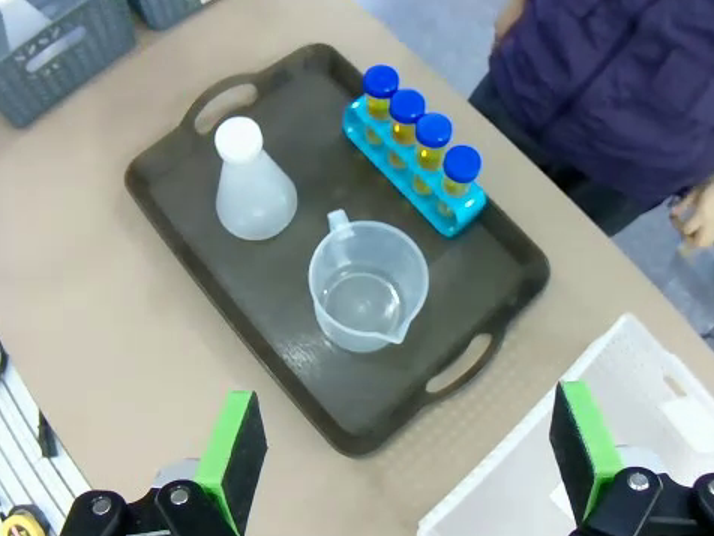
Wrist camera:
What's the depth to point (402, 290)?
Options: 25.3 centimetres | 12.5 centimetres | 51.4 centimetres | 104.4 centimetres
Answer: 51.4 centimetres
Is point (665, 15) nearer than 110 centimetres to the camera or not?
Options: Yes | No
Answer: Yes
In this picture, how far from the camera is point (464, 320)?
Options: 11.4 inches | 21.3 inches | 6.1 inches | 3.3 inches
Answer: 21.3 inches
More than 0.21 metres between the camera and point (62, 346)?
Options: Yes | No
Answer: Yes
